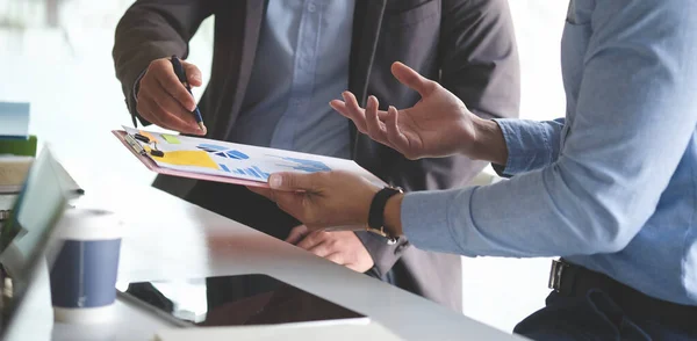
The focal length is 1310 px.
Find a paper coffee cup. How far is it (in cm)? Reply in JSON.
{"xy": [85, 266], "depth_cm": 119.6}
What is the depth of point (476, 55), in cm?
193.0
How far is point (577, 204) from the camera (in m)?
1.292
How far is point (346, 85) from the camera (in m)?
1.971
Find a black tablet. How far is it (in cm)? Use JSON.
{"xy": [232, 302], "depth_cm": 127.7}
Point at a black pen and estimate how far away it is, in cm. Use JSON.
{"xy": [188, 88], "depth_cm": 174.6}
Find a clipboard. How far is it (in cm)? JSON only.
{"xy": [232, 175], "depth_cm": 141.3}
